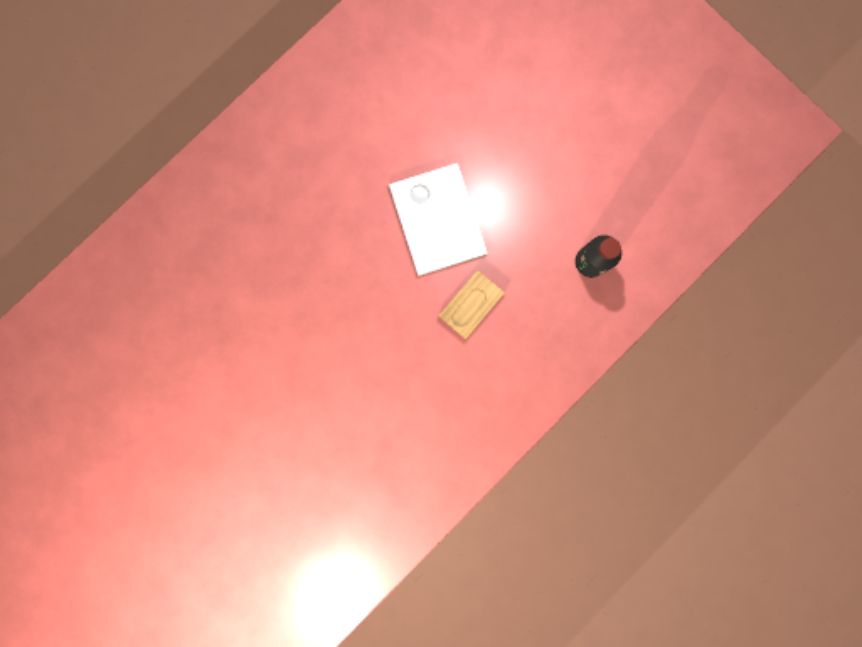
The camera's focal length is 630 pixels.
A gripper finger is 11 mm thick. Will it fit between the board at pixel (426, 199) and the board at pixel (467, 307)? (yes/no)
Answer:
yes
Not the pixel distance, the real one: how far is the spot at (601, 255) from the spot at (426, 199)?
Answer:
303 mm
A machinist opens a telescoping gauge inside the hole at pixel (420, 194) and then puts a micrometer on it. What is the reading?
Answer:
32 mm
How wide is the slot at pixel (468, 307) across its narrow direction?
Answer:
29 mm
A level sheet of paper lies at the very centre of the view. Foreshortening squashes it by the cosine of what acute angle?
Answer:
5 degrees
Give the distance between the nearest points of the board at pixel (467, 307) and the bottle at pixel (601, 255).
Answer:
128 mm
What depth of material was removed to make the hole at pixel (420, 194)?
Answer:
6 mm
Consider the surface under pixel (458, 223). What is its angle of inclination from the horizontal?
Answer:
0 degrees
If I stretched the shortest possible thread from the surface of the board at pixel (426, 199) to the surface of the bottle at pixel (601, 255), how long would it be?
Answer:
146 mm
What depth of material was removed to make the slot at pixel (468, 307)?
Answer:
3 mm
